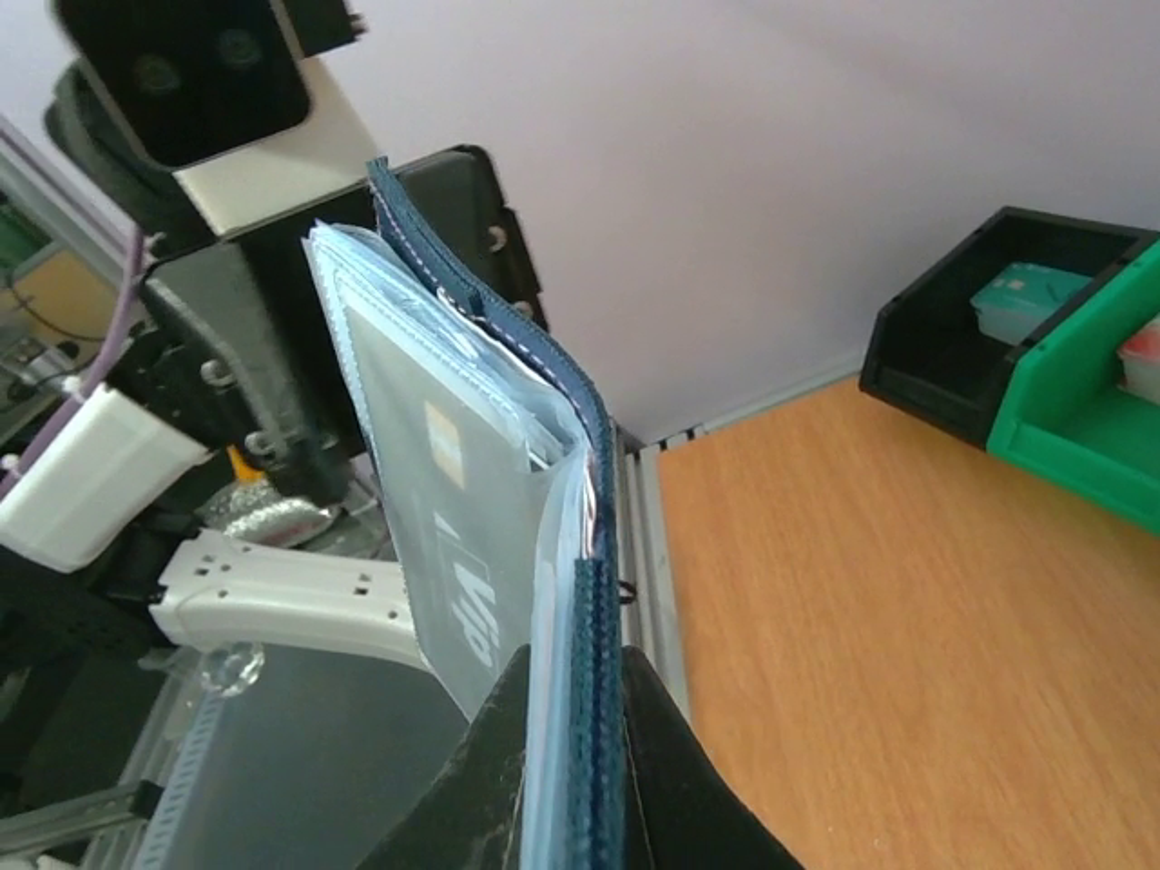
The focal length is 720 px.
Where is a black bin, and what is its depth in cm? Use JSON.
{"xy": [932, 367], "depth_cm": 58.5}
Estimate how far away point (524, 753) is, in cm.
6.4
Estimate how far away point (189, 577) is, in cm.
44.1
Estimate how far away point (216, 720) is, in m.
0.731
